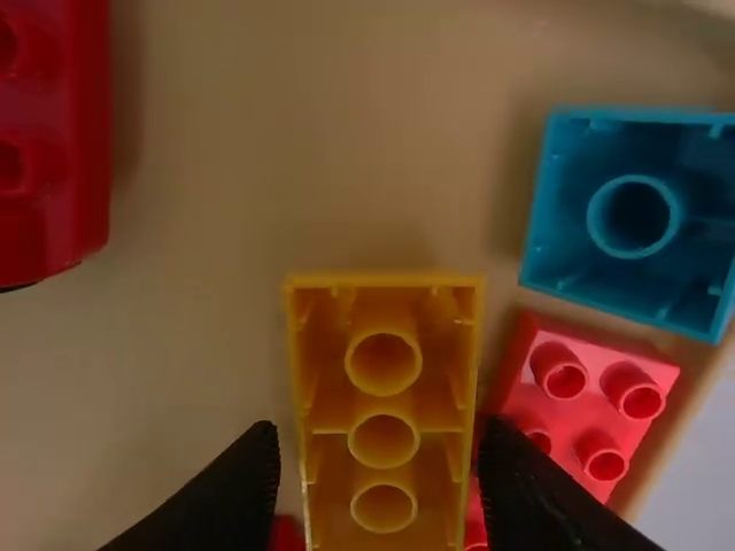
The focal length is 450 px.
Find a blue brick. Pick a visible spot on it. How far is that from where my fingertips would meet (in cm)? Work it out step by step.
Where the fingertips would meet: at (379, 442), depth: about 9.5 cm
Blue brick: at (632, 235), depth: about 7.5 cm
Forward = object depth - fingertip depth = 7.5 - 9.5 = -2.0 cm
Right of the fingertips: about 4.3 cm
Down from the fingertips: about -4.2 cm
Distance = sqrt(forward^2 + right^2 + down^2) = sqrt((-2.0)^2 + 4.3^2 + (-4.2)^2) = 6.3 cm
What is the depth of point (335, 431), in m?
0.081
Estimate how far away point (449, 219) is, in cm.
9.0
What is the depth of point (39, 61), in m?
0.065
